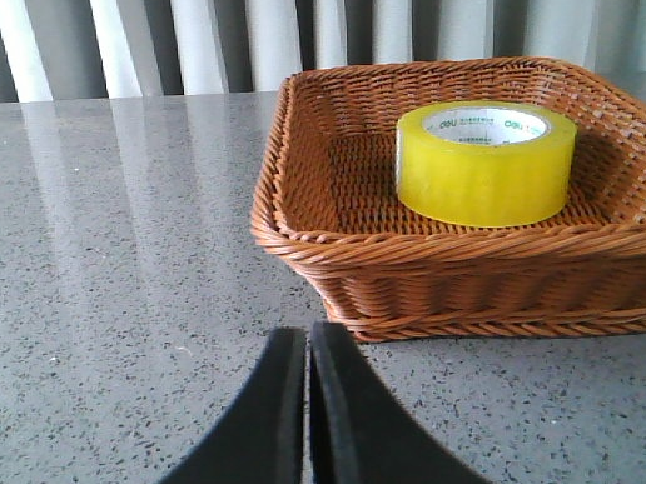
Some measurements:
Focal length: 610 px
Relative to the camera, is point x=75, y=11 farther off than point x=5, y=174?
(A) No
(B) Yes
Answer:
B
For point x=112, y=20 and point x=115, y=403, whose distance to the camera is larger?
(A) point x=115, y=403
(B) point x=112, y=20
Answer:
B
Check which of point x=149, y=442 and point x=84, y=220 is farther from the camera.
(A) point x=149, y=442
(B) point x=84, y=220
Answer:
B
